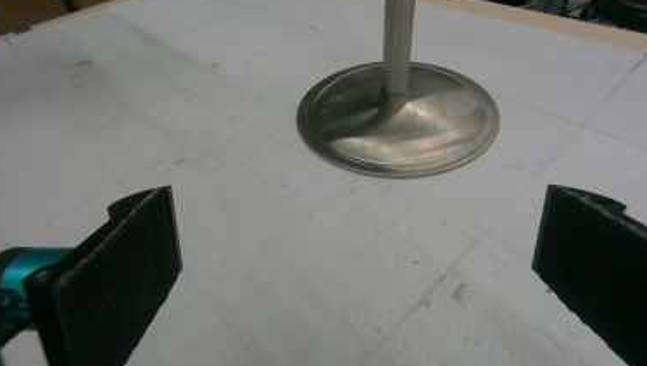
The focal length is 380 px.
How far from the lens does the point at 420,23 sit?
395 mm

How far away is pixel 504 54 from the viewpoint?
334 millimetres

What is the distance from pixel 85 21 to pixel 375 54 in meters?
0.41

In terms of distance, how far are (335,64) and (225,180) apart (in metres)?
0.17

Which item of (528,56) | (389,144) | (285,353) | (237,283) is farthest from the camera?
(528,56)

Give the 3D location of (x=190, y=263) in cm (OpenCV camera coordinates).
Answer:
(-7.2, 4.3, 20.1)

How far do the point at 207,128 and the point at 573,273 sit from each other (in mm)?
264

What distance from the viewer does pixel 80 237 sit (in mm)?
221

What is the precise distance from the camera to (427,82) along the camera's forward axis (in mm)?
293

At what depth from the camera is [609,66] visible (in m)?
0.31

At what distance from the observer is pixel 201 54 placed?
39.0 centimetres

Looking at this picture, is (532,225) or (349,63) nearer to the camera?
(532,225)

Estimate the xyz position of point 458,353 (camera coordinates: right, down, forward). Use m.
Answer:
(0.056, 0.071, 0.157)

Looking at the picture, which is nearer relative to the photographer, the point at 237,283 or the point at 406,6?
the point at 237,283

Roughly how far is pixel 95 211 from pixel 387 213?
18.3cm

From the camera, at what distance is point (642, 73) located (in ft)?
0.96

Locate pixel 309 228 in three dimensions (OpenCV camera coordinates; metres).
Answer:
(-0.008, 0.026, 0.212)

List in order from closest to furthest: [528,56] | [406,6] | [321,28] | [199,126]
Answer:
[406,6] < [199,126] < [528,56] < [321,28]

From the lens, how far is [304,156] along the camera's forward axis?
0.26 meters

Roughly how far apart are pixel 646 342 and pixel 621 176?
0.650 feet

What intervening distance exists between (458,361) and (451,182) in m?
0.11

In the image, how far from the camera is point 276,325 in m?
0.17

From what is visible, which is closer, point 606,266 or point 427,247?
point 606,266
